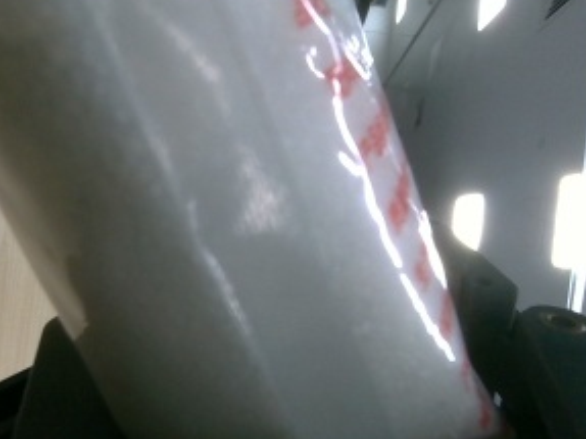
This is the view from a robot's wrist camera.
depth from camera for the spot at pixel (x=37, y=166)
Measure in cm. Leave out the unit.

5.0

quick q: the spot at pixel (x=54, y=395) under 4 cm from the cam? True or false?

False.

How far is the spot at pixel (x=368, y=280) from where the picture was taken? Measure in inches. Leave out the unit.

2.4

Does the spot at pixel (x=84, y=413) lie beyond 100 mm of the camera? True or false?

False.

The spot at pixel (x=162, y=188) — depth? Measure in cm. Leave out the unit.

5.1

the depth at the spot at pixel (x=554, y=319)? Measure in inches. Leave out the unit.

3.2

